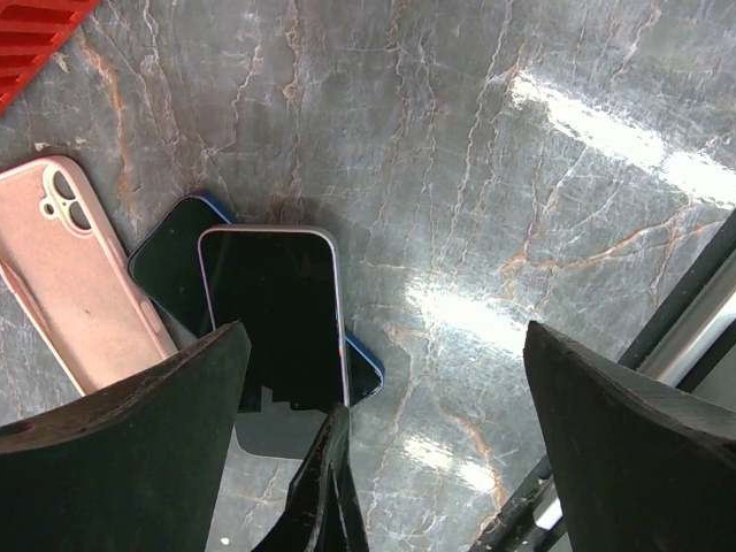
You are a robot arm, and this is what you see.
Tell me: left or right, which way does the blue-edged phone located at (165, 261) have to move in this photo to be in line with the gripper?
right
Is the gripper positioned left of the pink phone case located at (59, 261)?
nope
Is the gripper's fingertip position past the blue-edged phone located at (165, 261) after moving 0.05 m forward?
nope
